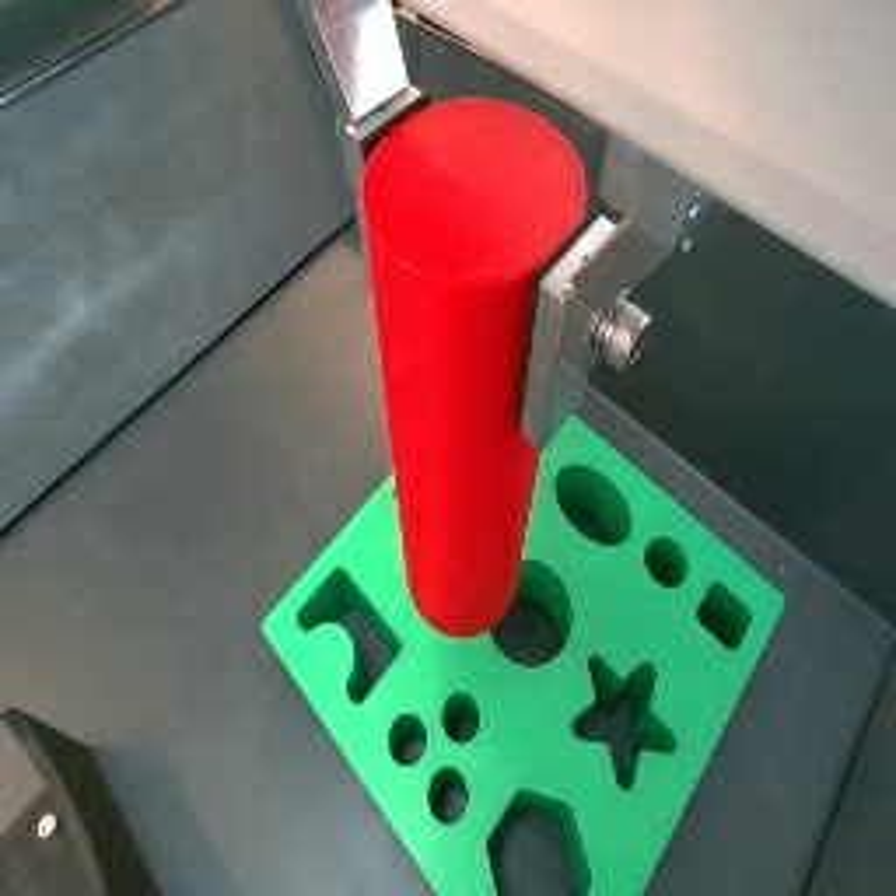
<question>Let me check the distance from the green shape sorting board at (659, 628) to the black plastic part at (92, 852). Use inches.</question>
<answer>12.9 inches.</answer>
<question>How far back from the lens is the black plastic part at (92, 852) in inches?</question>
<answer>11.2 inches.</answer>
